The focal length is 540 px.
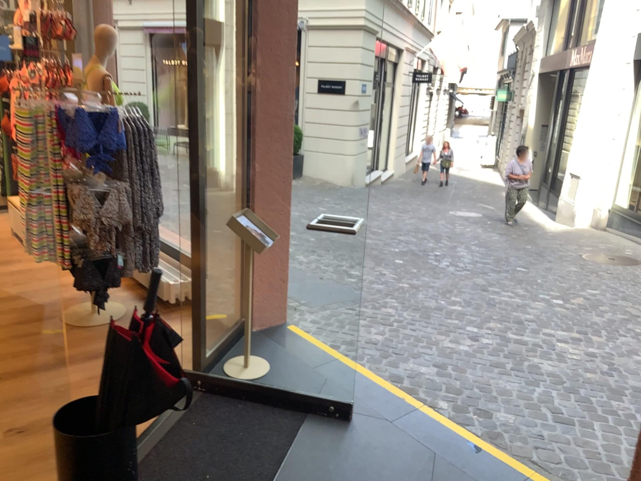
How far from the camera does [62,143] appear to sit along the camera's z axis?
10.2ft

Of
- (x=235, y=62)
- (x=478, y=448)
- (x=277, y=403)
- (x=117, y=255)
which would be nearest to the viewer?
(x=478, y=448)

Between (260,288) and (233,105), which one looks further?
(260,288)

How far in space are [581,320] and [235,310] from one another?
310 centimetres

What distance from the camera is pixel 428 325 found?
4207mm

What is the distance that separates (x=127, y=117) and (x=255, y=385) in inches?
66.3

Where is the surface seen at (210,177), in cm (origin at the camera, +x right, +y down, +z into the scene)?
(-67, -40, 345)

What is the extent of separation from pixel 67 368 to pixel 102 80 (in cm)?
169

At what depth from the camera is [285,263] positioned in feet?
11.5

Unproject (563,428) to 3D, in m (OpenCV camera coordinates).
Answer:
(1.26, 0.95, 2.73)

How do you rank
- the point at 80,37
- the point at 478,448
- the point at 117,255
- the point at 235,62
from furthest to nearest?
the point at 80,37 > the point at 117,255 > the point at 235,62 > the point at 478,448

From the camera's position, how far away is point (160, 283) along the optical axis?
151 inches

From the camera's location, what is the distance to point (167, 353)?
1.69 meters

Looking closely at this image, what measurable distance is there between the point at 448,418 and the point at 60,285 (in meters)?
2.99

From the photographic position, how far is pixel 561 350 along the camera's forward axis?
388 cm

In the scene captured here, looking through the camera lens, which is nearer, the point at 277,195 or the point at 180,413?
the point at 180,413

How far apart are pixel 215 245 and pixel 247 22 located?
1.38m

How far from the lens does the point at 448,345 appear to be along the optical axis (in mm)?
3793

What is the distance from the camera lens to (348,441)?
2408 millimetres

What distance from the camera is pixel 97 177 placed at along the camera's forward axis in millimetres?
3062

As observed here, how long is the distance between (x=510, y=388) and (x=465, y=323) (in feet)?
4.00

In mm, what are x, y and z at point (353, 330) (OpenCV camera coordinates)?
(278, 659, 3945)
